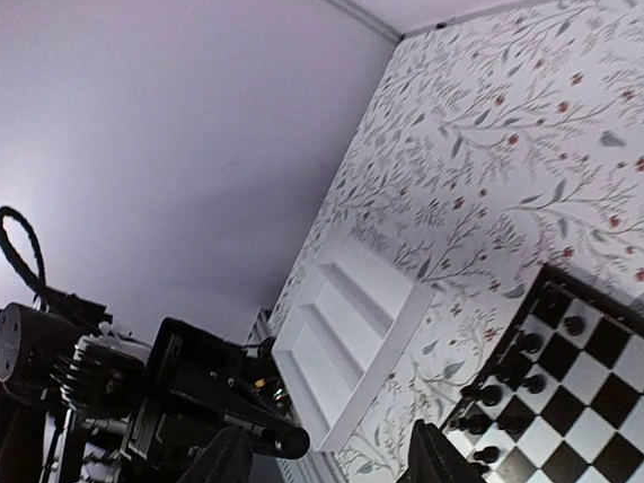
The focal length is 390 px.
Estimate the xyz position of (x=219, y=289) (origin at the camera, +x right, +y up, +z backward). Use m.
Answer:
(-0.237, -0.110, -0.864)

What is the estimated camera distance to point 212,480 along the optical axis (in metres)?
0.07

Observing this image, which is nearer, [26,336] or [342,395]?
[26,336]

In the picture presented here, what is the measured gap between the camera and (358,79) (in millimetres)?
826

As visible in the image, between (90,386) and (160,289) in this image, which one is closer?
(90,386)

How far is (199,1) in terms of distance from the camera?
0.66 meters

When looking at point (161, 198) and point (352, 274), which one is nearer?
point (352, 274)

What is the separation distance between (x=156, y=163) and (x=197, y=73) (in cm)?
20.3

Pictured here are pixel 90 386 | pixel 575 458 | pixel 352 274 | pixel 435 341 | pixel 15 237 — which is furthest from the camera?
pixel 15 237

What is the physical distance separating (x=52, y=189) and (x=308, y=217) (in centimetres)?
58.1

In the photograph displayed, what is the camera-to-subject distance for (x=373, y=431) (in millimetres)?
438

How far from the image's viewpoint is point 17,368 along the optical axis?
17.8 cm

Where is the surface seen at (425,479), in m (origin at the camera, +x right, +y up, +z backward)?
(0.025, -0.058, -0.079)

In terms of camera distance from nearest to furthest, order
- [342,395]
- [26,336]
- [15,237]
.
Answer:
[26,336]
[342,395]
[15,237]

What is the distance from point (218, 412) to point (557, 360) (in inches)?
10.10

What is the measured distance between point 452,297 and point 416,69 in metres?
0.46

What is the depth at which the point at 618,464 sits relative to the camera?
0.590ft

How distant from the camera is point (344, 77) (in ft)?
2.67

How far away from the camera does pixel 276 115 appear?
79.3 centimetres

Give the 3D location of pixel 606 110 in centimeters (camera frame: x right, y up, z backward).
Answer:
(28.3, 13.2, -29.7)

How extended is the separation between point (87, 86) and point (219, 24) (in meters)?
0.30

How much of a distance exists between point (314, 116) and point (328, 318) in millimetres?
448

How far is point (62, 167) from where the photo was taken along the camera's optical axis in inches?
26.31
